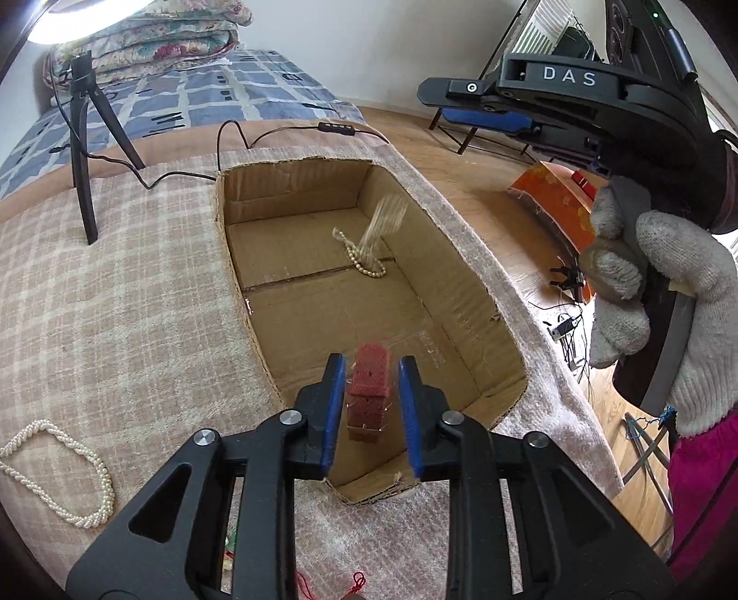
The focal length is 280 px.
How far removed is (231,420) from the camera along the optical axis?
0.160 metres

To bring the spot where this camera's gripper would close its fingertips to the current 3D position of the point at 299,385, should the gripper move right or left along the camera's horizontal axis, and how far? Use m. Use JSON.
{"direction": "left", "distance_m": 0.049}

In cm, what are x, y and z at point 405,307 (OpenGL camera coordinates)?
(3.3, -1.4, -26.2)

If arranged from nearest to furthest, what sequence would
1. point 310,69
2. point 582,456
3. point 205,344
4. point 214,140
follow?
1. point 205,344
2. point 582,456
3. point 214,140
4. point 310,69

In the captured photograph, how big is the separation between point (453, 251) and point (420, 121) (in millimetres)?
1951

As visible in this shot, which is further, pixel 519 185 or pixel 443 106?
pixel 519 185

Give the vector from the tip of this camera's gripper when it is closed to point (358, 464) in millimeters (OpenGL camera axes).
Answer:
(-8, -82, -37)

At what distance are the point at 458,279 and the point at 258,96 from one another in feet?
2.041

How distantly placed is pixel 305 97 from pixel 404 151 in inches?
32.12

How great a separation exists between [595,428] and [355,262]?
0.366 meters

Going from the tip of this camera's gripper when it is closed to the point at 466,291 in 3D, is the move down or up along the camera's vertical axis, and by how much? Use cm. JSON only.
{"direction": "up", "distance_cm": 3.5}

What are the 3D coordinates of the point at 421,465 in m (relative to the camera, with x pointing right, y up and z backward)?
(0.013, -0.045, -0.063)

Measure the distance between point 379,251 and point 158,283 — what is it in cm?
21.4

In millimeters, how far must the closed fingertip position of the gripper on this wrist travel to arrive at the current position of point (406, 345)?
109

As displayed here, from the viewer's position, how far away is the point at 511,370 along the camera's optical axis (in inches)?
7.87

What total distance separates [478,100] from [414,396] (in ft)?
0.462

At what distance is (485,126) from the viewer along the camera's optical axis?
143 millimetres

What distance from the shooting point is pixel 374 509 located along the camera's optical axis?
0.155 metres

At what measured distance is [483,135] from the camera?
2.057 meters

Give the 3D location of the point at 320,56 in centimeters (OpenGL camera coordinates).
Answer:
(-27.1, 128.6, -114.3)

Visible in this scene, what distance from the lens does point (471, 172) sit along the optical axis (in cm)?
145.1

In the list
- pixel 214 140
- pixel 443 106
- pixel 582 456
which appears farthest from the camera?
pixel 214 140

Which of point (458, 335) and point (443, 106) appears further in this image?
point (458, 335)

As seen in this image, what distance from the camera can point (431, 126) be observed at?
168.1 cm

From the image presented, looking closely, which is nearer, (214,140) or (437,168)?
(214,140)

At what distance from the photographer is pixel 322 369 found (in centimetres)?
20.1

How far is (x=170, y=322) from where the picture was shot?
0.590 ft
